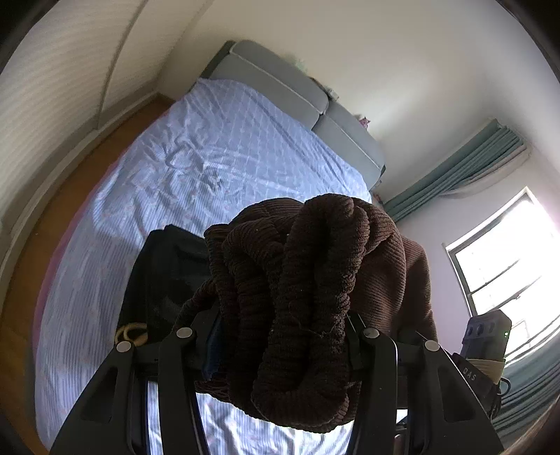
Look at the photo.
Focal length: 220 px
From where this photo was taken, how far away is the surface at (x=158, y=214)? 0.469 m.
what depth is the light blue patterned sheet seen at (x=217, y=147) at 0.760 m.
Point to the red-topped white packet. No red-topped white packet in this image.
